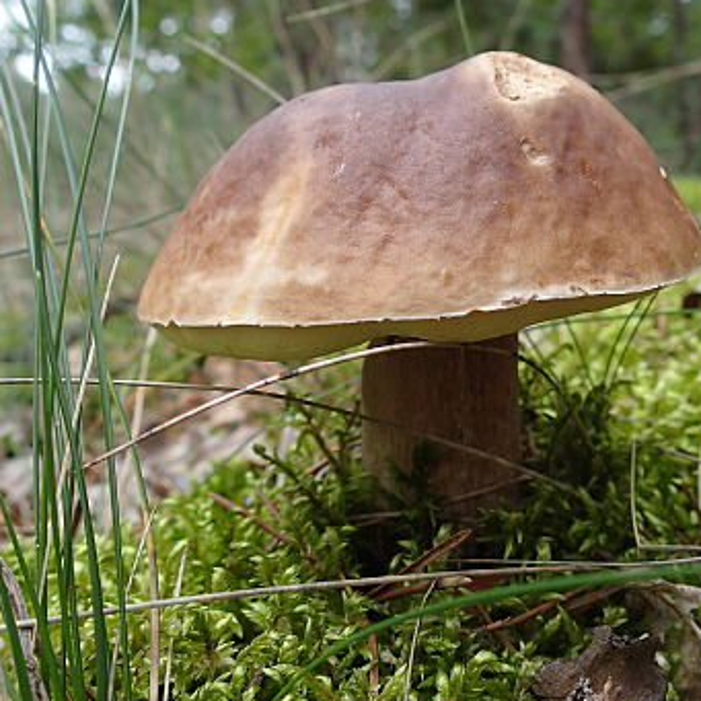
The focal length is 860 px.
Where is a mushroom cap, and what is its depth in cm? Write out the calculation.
Pixel: (422, 216)
Edges: (155, 262), (665, 175)
Span in pixels = √((665 - 155)² + (262 - 175)²) = 517 px
Physical span ≈ 9.7 cm
Depth = focal length × physical span / span in pixels = 860 × 9.7 / 517 = 16.1 cm
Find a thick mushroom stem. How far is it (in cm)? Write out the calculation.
Pixel: (449, 418)
Edges: (385, 340), (494, 502)
Span in pixels = √((494 - 385)² + (502 - 340)²) = 195 px
Physical span ≈ 4.7 cm
Depth = focal length × physical span / span in pixels = 860 × 4.7 / 195 = 20.7 cm
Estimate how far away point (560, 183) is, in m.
0.160
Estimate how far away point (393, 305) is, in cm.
14.7
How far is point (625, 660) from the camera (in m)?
0.165
